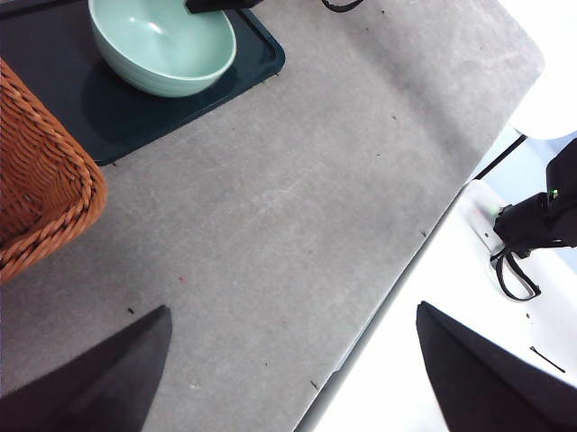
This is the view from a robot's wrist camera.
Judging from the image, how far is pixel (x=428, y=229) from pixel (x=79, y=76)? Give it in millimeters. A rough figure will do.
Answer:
Approx. 388 mm
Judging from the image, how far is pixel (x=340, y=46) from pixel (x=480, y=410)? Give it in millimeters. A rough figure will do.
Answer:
Approx. 528 mm
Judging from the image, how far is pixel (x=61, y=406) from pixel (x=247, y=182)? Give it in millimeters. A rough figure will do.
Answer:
Approx. 326 mm
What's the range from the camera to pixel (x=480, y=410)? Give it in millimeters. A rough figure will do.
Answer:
Approx. 87 mm
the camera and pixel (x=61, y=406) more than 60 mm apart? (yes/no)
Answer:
Yes
